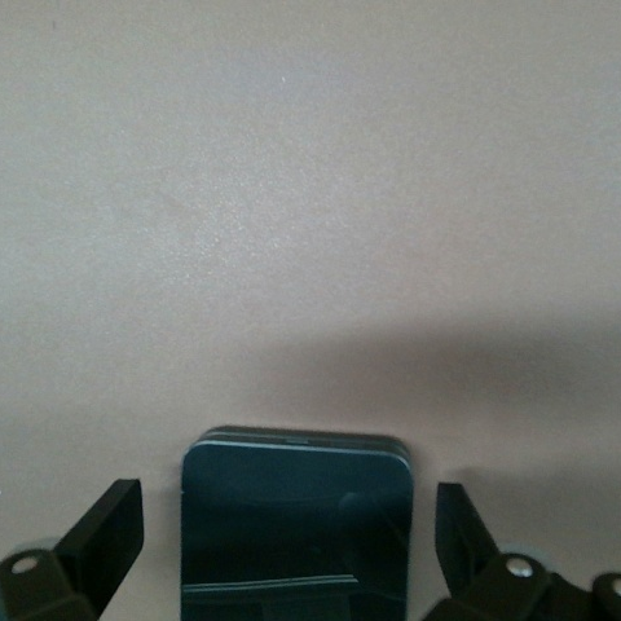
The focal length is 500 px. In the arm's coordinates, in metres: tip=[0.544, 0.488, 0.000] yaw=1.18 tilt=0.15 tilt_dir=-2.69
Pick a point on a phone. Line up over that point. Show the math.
Phone: pixel (295, 525)
Spot straight below the gripper: (293, 494)
Gap right in the picture ≈ 0.002 m
Gap up in the picture ≈ -0.006 m
Picture right, in the arm's axes = (cos(yaw), sin(yaw)) = (cos(1.18), sin(1.18)) = (0.381, 0.925)
Picture up, in the arm's axes = (-sin(yaw), cos(yaw)) = (-0.925, 0.381)
Move = gap right × picture right + gap up × picture up = 0.002 × (0.381, 0.925) + (-0.006) × (-0.925, 0.381) = (0.006, 0.000) m
Goal = tip + move = (0.544, 0.488) + (0.006, 0.000) = (0.550, 0.488) m
Distance to move = √(0.006² + 0.000²) = 0.006 m
Lined up before moving (within 0.02 m)? 0.006 < 0.02, so yes
